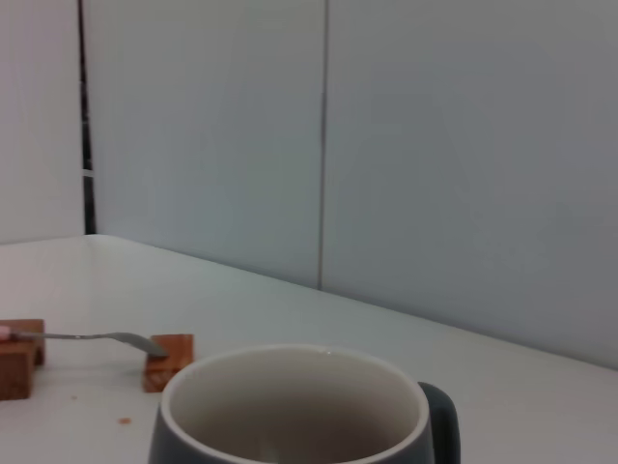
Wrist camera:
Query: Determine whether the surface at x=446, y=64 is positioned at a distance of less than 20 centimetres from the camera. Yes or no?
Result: no
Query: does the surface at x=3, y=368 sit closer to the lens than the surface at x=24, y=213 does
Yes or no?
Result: yes
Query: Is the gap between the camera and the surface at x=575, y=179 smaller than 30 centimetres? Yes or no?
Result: no
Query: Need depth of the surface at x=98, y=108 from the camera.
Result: roughly 78.5 centimetres
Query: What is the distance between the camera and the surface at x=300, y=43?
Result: roughly 58.1 centimetres
